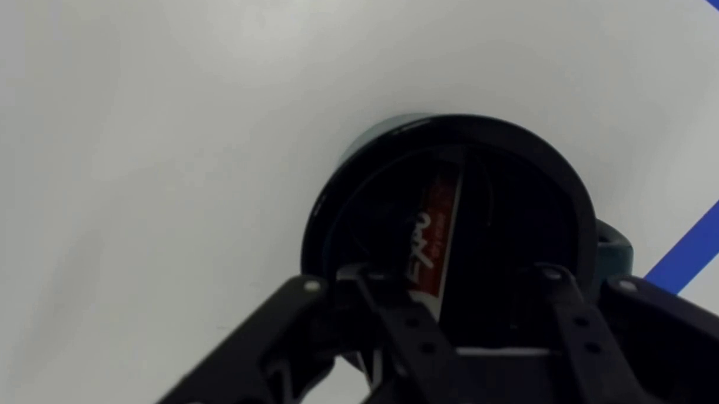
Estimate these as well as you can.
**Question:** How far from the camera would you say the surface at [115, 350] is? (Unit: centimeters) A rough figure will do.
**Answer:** 27

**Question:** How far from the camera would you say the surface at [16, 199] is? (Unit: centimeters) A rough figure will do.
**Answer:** 24

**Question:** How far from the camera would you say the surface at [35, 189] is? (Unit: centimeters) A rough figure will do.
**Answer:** 24

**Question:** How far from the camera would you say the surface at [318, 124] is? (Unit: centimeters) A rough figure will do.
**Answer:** 23

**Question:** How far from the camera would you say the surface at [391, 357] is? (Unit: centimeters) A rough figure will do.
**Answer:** 9

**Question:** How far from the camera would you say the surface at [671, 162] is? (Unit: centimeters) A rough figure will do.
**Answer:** 24

